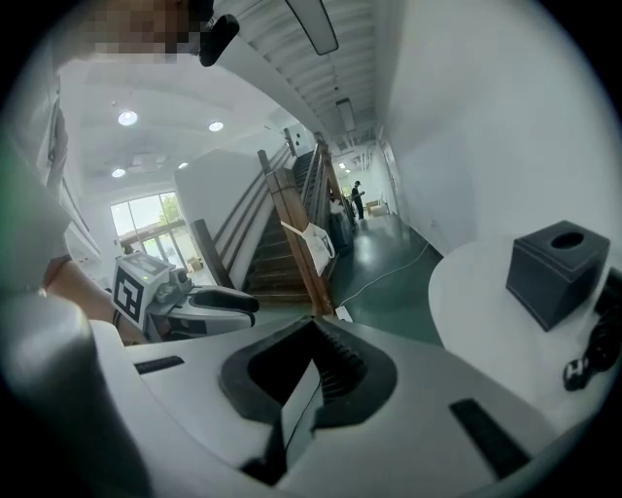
> Say which is nearer to the lens: the spot at pixel (185, 290) or the spot at pixel (415, 186).
the spot at pixel (185, 290)
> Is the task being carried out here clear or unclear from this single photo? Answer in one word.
Unclear
> I need the actual distance from the spot at pixel (185, 290) to the wooden staircase at (283, 243), not the on-screen one. A rough figure will do. Spell it out.
two hundred two centimetres
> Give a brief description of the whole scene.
A fisheye view shows a bright indoor space with white walls, a dark green floor and a staircase with wooden railings. A white device with a dark opening fills the foreground, with a similar-looking device marked with a black-and-white square pattern to the left and a dark box on a white surface to the right. A person in dark clothes stands far down the corridor.
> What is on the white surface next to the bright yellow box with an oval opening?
The box with the oval opening is not yellow but dark, and a black object lies next to it.
> Between the spot at pixel (221, 244) and the spot at pixel (347, 315), what's the distance? A rough figure will do. Spell it out.
one hundred eighty-seven centimetres
